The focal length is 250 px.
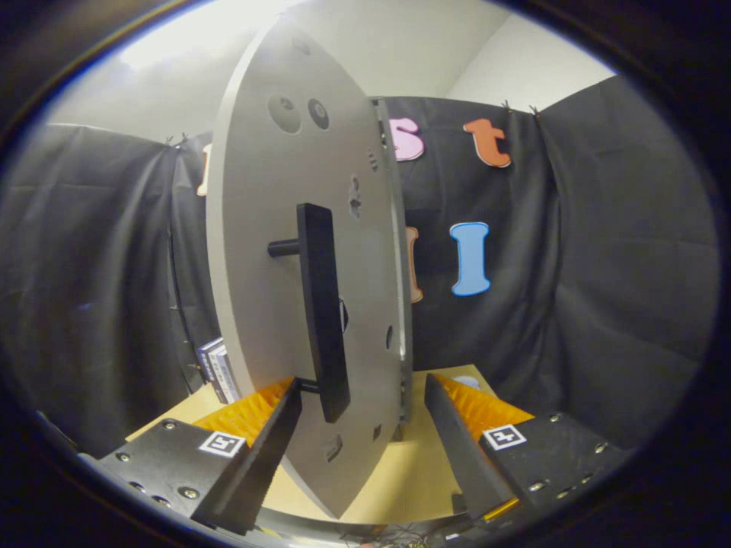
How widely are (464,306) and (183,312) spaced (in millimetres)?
1223

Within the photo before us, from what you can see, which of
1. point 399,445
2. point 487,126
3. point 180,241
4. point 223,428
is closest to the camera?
point 223,428

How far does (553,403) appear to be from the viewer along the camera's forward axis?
0.73 meters

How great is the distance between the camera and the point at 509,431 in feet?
0.22

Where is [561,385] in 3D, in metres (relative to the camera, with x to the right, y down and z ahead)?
(0.855, 0.539, 0.718)

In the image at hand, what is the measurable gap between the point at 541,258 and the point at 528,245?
0.304 feet

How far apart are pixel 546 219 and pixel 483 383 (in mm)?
773

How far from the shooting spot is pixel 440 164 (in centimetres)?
79.9

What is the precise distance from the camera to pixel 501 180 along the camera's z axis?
80.1 centimetres

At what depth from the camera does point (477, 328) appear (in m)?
0.89

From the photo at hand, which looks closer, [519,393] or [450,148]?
[450,148]

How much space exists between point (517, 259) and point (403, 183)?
0.54m

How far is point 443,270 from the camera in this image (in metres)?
0.86

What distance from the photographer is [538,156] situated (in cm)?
75.8

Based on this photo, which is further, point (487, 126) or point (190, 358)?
point (190, 358)

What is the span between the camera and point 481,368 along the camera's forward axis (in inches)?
36.30

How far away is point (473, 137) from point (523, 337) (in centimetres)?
96.8

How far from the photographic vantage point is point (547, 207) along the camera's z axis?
2.597 feet

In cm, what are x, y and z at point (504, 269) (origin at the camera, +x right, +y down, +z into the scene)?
(53.2, -2.3, 85.4)

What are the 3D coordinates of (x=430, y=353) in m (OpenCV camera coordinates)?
(0.260, 0.360, 0.921)

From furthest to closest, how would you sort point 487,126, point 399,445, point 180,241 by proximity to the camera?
1. point 180,241
2. point 487,126
3. point 399,445

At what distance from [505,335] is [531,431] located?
997mm
